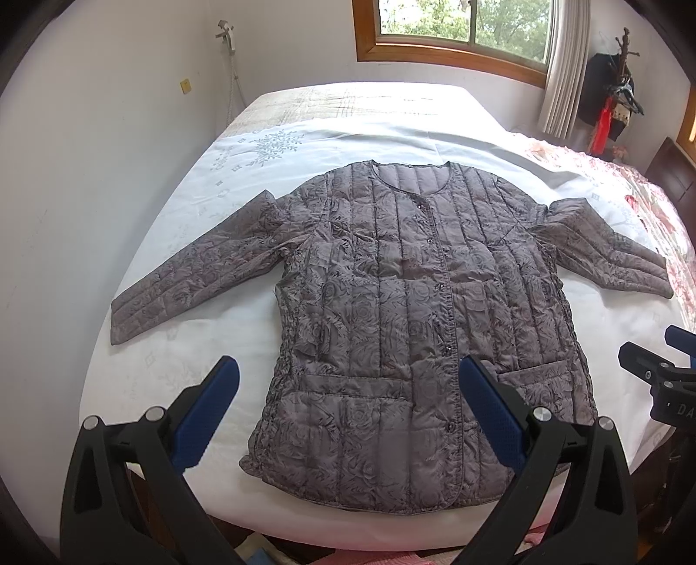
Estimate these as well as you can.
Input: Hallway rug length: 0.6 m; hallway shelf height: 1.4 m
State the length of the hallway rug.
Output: 0.6 m
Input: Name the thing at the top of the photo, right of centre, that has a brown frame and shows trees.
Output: It is a window with a wooden frame.
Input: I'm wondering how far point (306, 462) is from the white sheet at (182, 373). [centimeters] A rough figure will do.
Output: Around 22 cm
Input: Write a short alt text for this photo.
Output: A dark grey quilted jacket lies spread out on a bed with a white sheet, with black and blue grippers in the foreground.
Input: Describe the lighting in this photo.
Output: Bright daylight from the window
